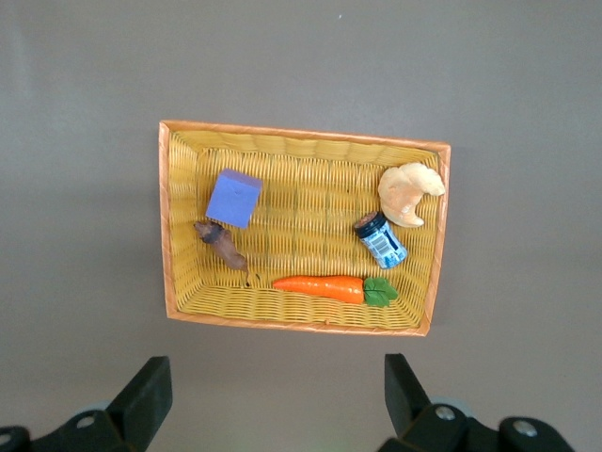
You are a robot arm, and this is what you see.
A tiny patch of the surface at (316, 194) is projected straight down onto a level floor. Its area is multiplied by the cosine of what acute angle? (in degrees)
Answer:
2
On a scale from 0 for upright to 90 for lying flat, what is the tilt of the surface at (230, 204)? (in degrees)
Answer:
85
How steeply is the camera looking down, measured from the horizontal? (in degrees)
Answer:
79
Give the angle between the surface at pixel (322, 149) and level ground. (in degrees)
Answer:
67
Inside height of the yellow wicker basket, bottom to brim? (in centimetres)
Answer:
7
